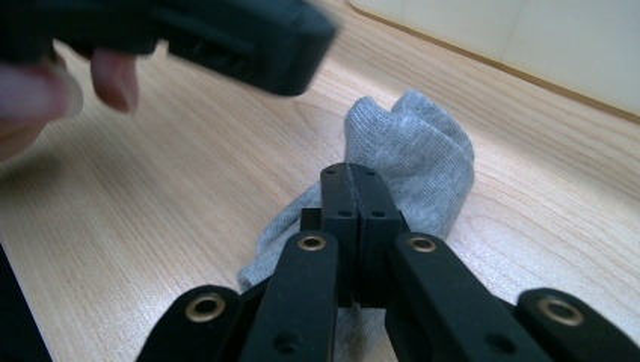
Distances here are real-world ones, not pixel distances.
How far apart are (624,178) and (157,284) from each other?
182mm

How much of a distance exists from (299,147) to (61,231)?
0.110m

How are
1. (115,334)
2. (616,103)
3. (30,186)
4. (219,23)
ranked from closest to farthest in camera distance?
(219,23) < (115,334) < (616,103) < (30,186)

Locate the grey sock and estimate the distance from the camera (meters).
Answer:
(411, 159), 0.095 meters

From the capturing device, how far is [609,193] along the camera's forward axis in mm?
122

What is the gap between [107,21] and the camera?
0.223 feet

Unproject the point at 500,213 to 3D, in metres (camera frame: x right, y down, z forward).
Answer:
(0.068, 0.012, 0.123)

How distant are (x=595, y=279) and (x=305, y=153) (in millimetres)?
115

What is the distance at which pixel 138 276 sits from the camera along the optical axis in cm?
12.6

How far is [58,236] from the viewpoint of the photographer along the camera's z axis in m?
0.140

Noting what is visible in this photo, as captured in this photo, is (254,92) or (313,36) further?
(254,92)

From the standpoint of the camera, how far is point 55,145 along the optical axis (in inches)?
6.68

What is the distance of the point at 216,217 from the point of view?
136mm

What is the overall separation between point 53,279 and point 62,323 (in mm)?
20

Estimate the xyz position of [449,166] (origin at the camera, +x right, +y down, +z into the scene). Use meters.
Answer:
(0.038, -0.004, 0.097)

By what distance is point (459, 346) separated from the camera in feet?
0.145

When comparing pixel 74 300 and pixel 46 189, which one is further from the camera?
pixel 46 189

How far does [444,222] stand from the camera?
0.322 feet
